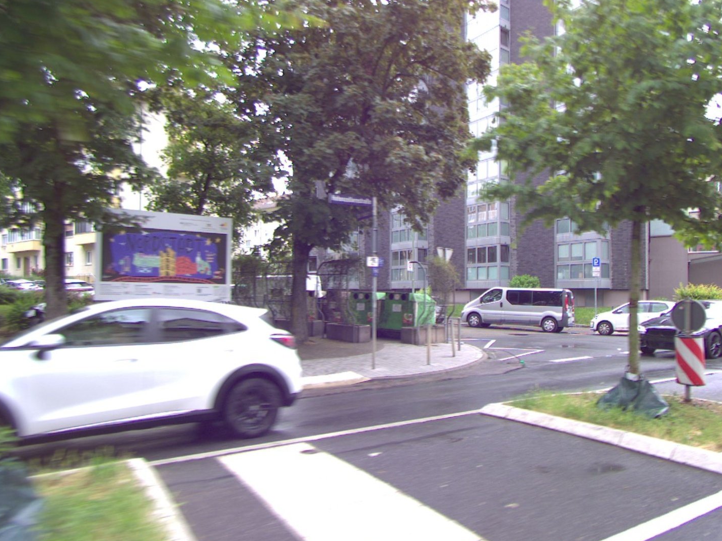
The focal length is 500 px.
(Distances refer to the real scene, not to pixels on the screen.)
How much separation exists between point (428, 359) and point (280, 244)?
7041 millimetres

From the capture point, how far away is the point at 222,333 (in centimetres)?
556

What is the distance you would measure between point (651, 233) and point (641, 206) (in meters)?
28.2

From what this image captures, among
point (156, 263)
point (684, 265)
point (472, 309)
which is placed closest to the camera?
point (156, 263)

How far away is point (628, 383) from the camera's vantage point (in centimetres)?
563

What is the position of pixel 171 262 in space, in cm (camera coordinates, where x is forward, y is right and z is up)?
(1197, -448, 17)

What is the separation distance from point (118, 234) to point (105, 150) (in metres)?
2.67

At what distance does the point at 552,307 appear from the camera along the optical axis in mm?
22015

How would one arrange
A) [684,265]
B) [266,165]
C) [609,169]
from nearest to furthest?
[609,169], [266,165], [684,265]

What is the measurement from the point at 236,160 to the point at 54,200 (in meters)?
3.56

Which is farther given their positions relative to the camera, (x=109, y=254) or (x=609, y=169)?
(x=109, y=254)

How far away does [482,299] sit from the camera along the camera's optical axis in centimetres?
2370

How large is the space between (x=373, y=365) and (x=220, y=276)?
4.59m

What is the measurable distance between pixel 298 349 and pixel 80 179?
635 centimetres

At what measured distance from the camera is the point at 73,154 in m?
9.82

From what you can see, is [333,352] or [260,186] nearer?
[260,186]

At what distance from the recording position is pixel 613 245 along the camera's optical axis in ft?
92.3

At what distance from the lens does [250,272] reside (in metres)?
17.8

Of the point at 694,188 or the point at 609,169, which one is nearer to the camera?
the point at 609,169

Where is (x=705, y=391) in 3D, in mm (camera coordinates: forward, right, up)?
(6366, 4503, -1526)

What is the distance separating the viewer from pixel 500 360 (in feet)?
37.8

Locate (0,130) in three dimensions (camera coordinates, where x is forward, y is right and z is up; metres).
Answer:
(2.91, -2.04, 0.76)

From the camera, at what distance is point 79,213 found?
965 cm
